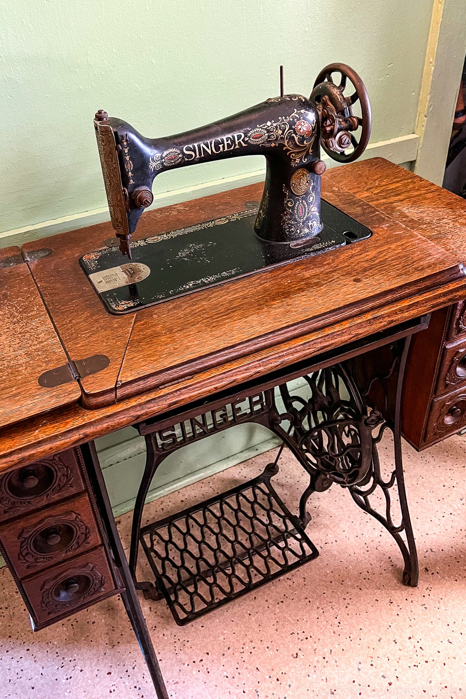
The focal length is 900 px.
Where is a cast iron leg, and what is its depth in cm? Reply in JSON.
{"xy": [387, 485], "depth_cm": 128.4}
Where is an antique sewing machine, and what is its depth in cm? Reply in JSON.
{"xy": [249, 231], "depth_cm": 114.7}
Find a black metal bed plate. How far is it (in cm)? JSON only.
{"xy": [203, 258], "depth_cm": 109.8}
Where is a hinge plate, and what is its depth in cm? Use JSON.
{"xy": [73, 371], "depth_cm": 95.2}
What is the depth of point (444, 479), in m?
1.548
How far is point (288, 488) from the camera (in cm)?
156.5
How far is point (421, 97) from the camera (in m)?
1.446
